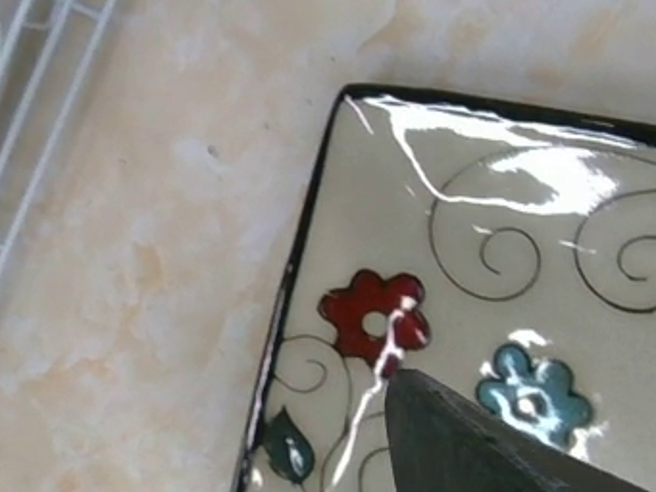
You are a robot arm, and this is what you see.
I wonder if point 628,337 is further away from the camera than point 262,66. Return JSON.
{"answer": false}
what is distance of point 522,29 to the camera
(Unit: inches) Return JSON.
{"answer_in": 11.8}
At what distance from the camera does point 522,373 appear (inches)? Return JSON.
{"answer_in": 11.4}
distance camera point 58,152
(Unit: inches) Return JSON.
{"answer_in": 14.6}
What's the camera depth reading for point 643,16 (inches)? Return JSON.
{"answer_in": 11.3}
